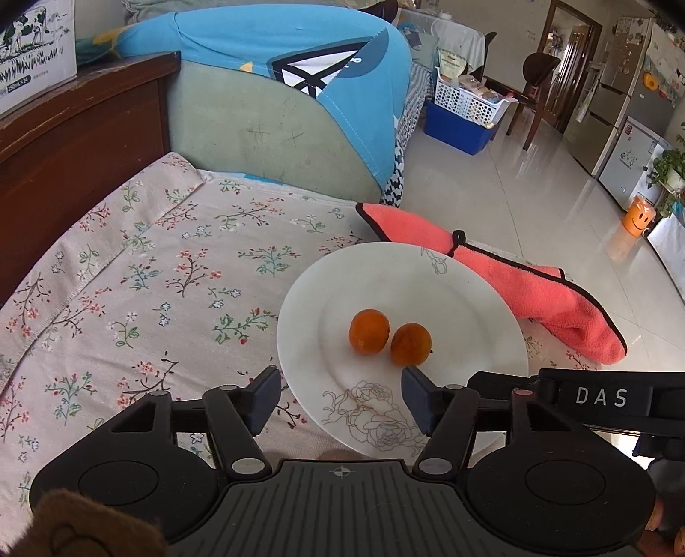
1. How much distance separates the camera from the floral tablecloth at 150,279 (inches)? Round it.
10
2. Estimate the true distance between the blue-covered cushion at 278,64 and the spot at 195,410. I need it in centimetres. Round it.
36
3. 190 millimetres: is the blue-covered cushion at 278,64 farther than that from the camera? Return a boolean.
true
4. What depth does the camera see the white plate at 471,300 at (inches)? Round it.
11
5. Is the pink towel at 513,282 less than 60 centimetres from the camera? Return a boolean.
true
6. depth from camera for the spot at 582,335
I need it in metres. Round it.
0.26
